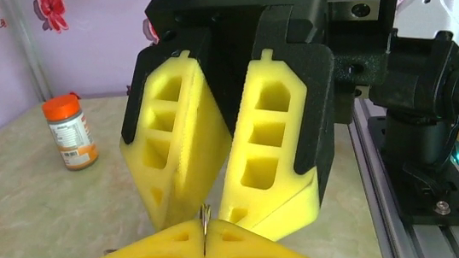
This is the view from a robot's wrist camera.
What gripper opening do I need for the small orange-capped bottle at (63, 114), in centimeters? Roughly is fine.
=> Roughly 5 centimeters.
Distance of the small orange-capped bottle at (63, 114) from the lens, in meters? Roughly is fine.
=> That's 0.48 meters.
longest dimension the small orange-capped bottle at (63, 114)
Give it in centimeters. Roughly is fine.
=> It measures roughly 11 centimeters.
